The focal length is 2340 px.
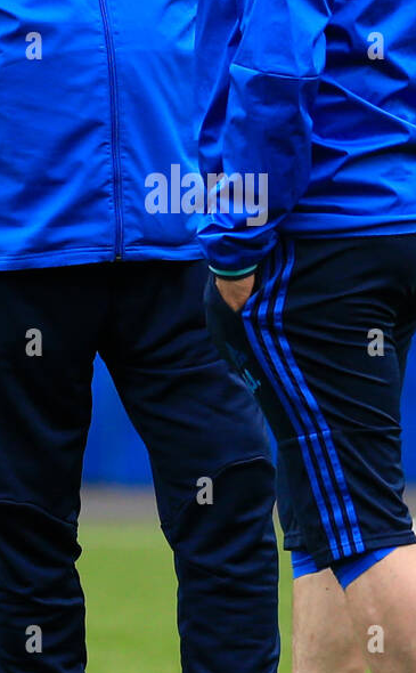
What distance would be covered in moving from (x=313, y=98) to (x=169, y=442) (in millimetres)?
749

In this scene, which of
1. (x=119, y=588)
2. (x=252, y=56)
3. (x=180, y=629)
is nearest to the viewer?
(x=252, y=56)

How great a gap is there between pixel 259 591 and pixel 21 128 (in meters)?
0.81

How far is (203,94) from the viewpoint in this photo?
3.32 m

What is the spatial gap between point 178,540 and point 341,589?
50cm

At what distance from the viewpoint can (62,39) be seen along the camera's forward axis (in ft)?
11.8

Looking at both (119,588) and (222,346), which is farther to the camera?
(119,588)

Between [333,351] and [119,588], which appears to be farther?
[119,588]

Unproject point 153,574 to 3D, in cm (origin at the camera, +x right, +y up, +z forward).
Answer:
(-17, -76, 749)

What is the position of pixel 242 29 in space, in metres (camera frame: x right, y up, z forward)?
(0.05, 0.42, 3.19)

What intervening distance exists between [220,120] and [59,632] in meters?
0.90

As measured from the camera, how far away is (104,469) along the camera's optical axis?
29.4 feet

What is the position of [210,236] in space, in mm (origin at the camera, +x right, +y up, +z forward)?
(3, 137, 3212)

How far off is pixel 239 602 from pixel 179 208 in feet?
2.05

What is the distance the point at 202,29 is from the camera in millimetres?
3334

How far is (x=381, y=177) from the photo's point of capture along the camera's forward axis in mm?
3250

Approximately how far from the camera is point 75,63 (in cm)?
361

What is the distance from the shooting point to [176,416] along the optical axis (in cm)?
369

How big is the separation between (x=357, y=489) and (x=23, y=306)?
2.27 ft

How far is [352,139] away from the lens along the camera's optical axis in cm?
324

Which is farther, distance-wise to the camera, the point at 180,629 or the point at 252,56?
the point at 180,629

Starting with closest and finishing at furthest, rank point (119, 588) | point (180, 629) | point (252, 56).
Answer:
1. point (252, 56)
2. point (180, 629)
3. point (119, 588)

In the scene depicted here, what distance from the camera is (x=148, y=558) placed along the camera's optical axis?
25.8 ft
